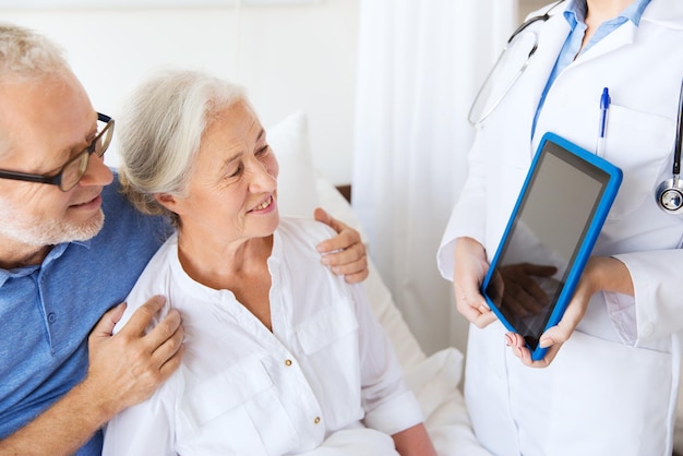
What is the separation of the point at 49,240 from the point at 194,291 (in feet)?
0.87

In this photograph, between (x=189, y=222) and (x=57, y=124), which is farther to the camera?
(x=189, y=222)

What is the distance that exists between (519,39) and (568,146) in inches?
15.6

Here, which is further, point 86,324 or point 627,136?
point 86,324

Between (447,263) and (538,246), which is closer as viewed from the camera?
(538,246)

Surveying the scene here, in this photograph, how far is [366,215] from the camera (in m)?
2.03

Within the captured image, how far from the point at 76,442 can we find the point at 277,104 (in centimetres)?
112

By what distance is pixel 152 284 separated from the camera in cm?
126

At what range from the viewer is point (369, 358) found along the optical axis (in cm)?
140

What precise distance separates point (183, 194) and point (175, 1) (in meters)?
0.76

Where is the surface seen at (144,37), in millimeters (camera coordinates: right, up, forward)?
(-515, 498, 1790)

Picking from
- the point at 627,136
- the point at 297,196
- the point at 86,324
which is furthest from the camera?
the point at 297,196

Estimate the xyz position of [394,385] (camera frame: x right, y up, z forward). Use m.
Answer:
(0.11, -0.32, 1.41)

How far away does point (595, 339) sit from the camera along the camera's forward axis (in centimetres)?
112

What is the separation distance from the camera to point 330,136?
2.07 m

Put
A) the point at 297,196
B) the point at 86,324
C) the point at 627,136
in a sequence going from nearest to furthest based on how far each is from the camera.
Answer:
the point at 627,136, the point at 86,324, the point at 297,196

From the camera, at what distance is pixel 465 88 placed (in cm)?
179

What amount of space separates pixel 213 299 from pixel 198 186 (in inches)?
8.2

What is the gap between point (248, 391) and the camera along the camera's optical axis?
1226mm

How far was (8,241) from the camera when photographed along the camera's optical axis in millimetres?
1131

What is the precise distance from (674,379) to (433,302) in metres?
1.03

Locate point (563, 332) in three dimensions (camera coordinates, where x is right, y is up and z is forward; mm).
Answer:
(329, -154, 1015)

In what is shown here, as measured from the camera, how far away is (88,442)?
125cm
